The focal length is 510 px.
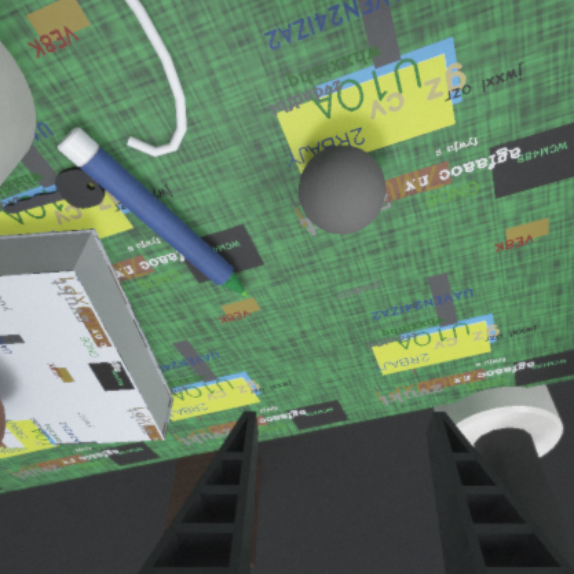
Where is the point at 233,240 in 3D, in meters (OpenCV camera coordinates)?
(-0.029, -0.025, 0.280)

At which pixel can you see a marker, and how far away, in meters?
(147, 208), 0.252 meters

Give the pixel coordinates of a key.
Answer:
(66, 190)

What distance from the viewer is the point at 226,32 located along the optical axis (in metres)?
0.21

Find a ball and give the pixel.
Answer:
[342, 189]

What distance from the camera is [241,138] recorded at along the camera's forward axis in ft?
0.79

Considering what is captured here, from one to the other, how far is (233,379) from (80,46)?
22.6cm

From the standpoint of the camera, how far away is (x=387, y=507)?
2.21m

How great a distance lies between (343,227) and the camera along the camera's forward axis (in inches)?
8.87

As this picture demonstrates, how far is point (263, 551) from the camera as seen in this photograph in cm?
257.8

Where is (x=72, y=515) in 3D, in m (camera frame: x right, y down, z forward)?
(-0.970, 1.037, 2.304)

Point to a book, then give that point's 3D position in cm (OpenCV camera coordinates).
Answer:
[47,337], at (-13.1, 2.8, 28.4)

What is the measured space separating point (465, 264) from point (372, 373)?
11.0 cm

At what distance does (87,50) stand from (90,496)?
7.603ft

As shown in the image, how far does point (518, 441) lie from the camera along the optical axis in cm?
35.5

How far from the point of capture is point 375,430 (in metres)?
1.79

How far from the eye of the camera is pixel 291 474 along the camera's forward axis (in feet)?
6.61

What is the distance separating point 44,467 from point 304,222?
35.0 centimetres
